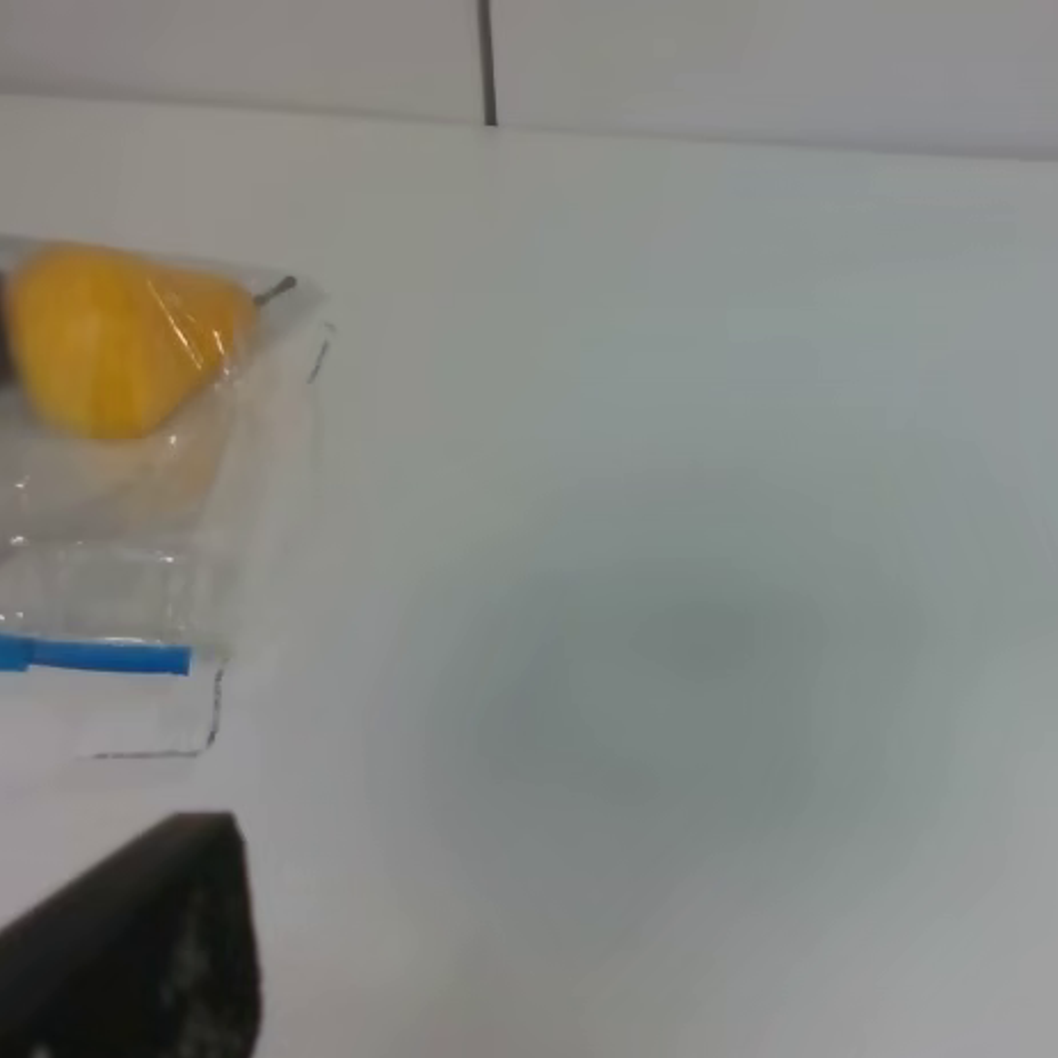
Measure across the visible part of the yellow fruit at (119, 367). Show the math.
True size ≈ 7.2 cm
Edge pixels: (103, 440), (144, 258)
Size in pixels = √((144 - 103)² + (440 - 258)²) = 187 px
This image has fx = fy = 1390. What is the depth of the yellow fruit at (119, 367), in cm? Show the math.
Depth = focal length · true size / size in pixels = 1390 · 7.2 / 187 = 53.5 cm
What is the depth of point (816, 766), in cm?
45.8
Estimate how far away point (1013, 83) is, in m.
0.71
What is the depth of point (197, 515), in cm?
50.9
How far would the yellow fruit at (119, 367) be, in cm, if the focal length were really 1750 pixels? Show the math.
Depth = focal length · true size / size in pixels = 1750 · 7.2 / 187 = 67.4 cm
